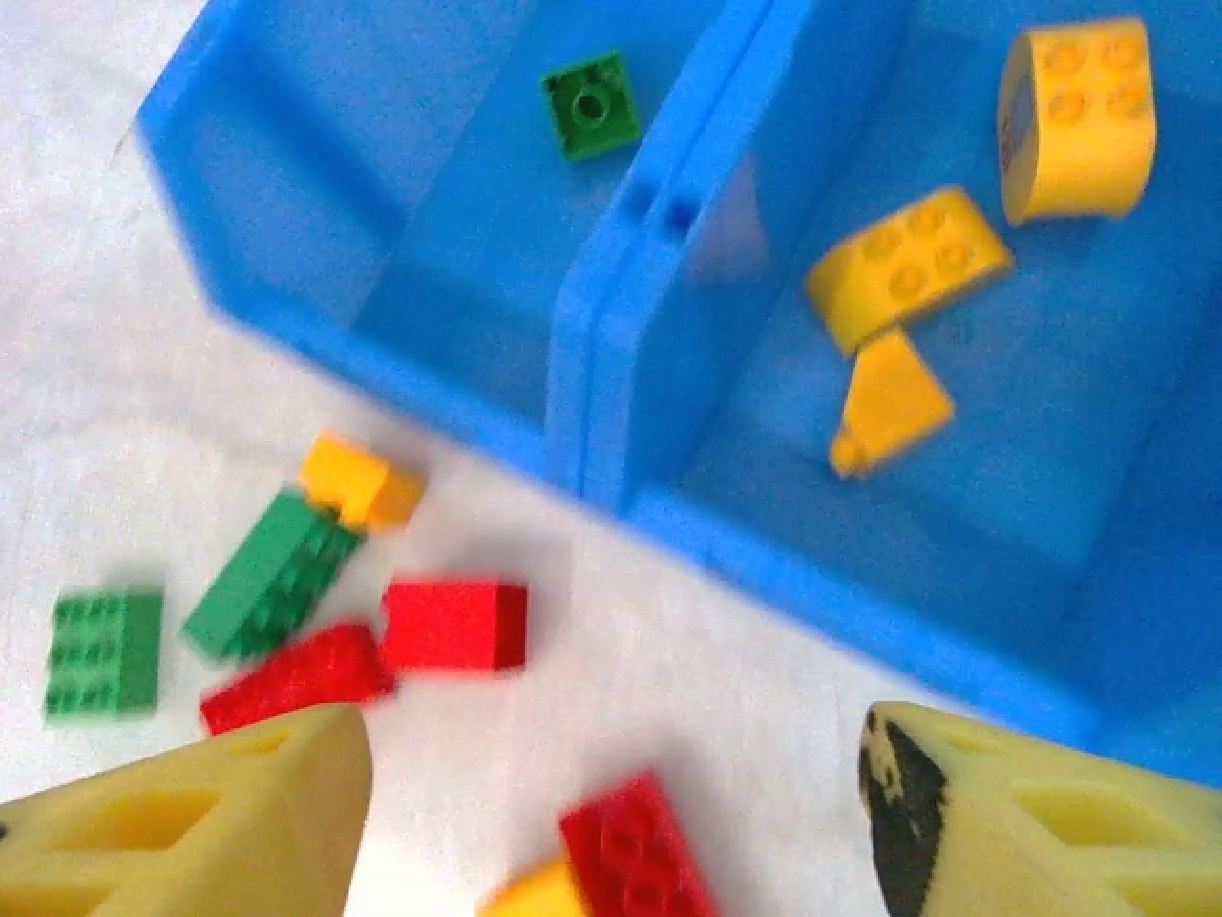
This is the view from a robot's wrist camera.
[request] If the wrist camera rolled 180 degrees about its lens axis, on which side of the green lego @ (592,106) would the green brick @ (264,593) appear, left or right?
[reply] Right
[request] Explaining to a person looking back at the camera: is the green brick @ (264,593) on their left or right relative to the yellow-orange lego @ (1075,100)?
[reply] Right
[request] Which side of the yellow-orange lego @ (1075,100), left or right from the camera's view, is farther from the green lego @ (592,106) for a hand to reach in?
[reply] Right
